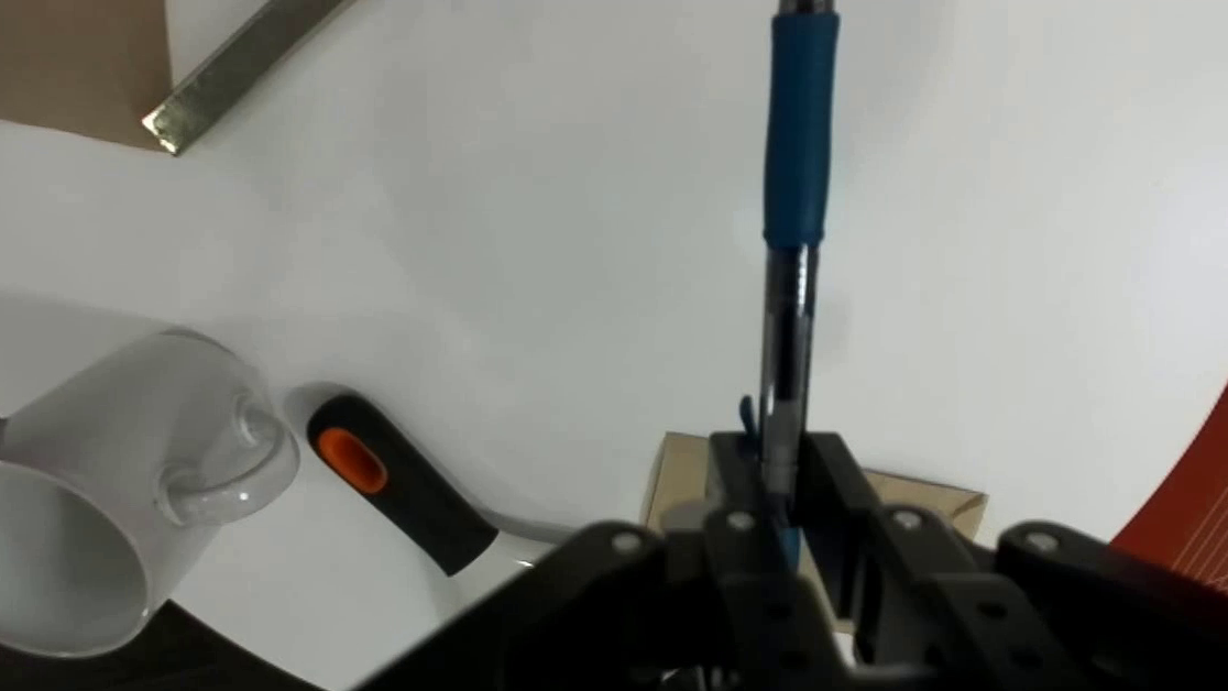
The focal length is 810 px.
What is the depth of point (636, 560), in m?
0.12
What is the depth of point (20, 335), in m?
0.38
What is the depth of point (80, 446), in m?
0.29
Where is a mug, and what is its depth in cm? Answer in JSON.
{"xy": [94, 485], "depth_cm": 27.7}
